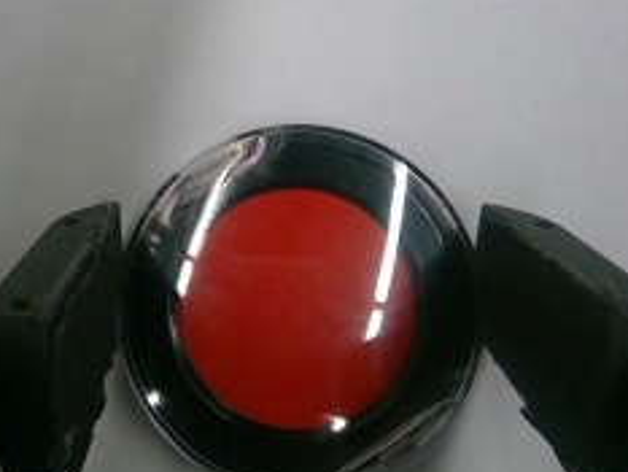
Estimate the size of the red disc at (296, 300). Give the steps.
Physical size: about 3.5 cm
Edges: (296, 190), (296, 427)
Apparent size = 427 - 190 = 237 px
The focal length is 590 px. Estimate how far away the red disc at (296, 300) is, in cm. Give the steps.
Distance from the camera = focal length * physical size / apparent size = 590 * 3.5 / 237 = 8.7 cm
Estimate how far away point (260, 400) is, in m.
0.086
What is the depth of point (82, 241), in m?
0.082
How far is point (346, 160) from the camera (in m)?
0.091
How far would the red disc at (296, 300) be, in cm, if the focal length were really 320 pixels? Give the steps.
Distance from the camera = focal length * physical size / apparent size = 320 * 3.5 / 237 = 4.7 cm
